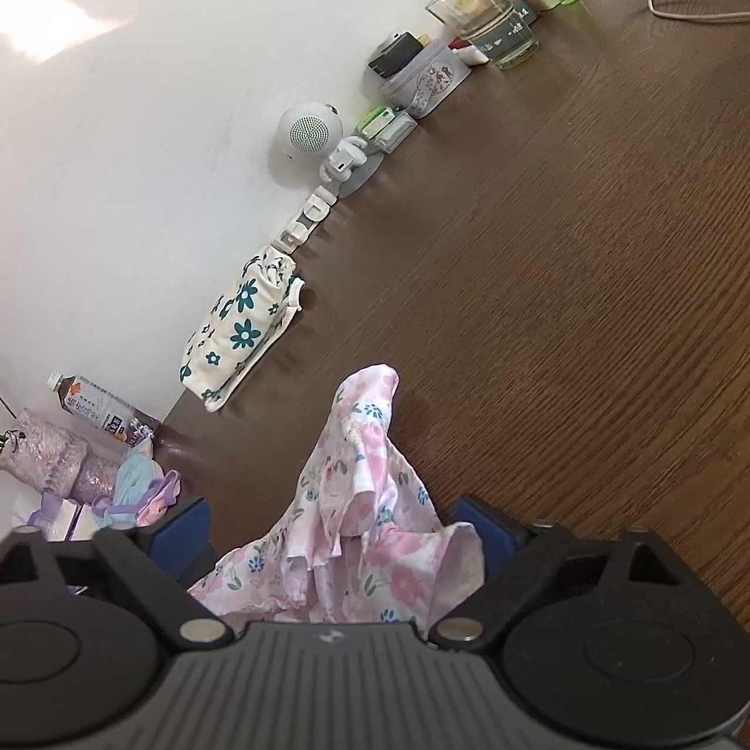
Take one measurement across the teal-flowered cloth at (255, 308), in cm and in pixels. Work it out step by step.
True size ≈ 18.2 cm
Edges: (191, 391), (293, 260)
Size in the image = √((293 − 191)² + (391 − 260)²) = 166 px
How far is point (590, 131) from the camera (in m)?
0.200
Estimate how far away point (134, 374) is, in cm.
68.8
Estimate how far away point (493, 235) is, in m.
0.234
